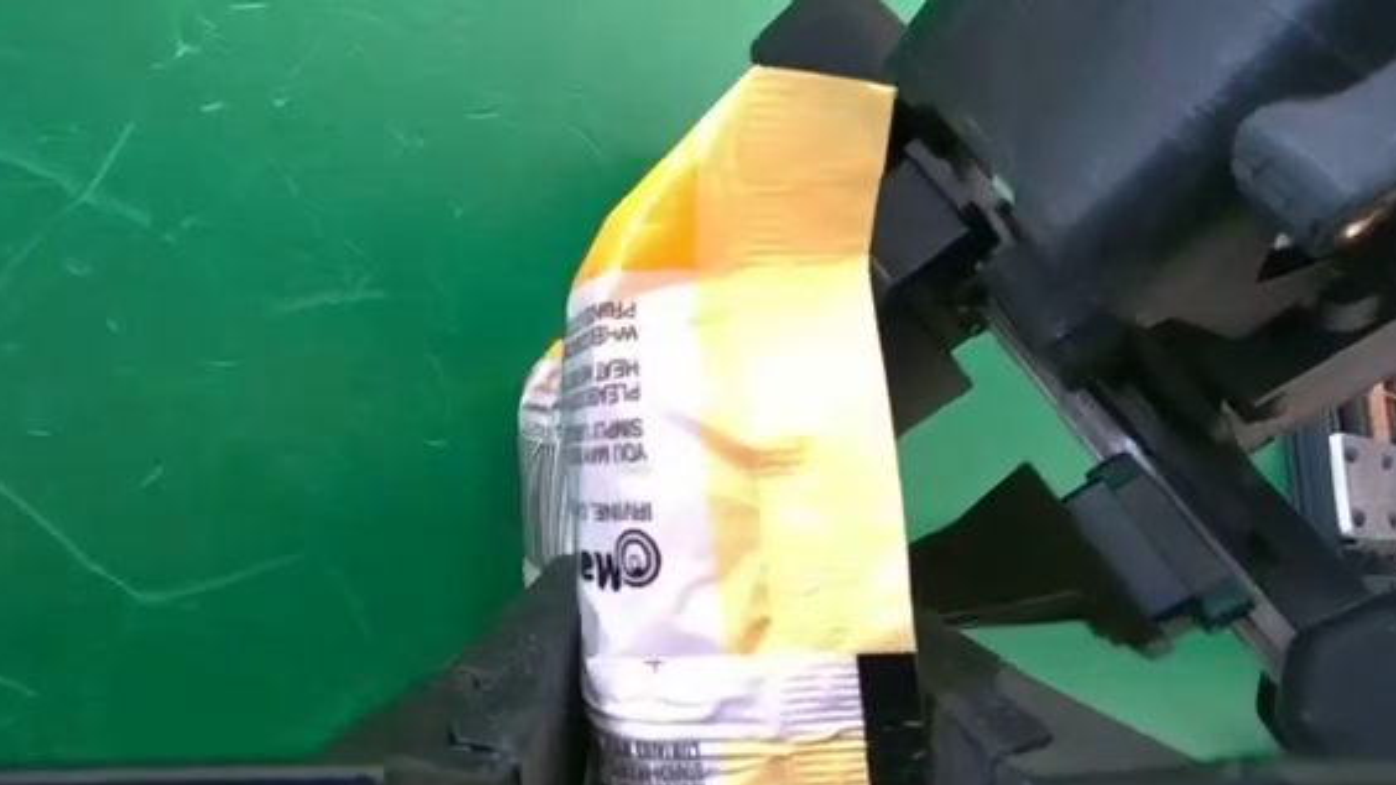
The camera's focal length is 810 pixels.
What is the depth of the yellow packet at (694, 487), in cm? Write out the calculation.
True size ≈ 3.3 cm
Edge pixels: (572, 494), (896, 476)
Apparent size = √((896 − 572)² + (494 − 476)²) = 324 px
Distance from the camera = focal length × true size ÷ apparent size = 810 × 3.3 ÷ 324 = 8.2 cm
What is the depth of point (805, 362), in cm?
8.0
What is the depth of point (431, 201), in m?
0.163
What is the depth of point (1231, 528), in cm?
12.6
